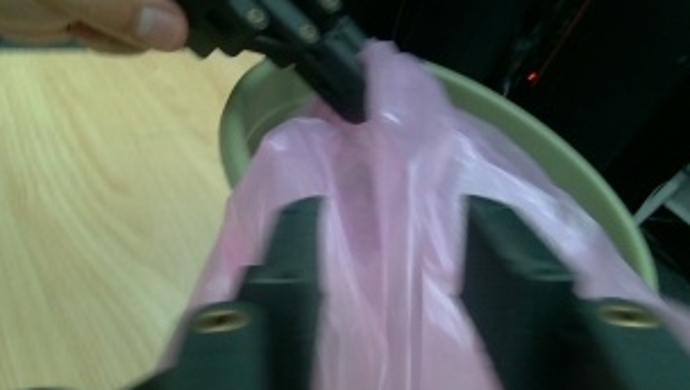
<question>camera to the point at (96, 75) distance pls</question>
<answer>Approximately 51.2 centimeters</answer>
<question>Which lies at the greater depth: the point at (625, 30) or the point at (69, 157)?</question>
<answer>The point at (625, 30)</answer>
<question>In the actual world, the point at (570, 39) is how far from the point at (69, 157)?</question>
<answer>Approximately 183.4 centimeters</answer>
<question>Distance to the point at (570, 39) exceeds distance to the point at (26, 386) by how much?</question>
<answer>Approximately 152.5 centimeters</answer>
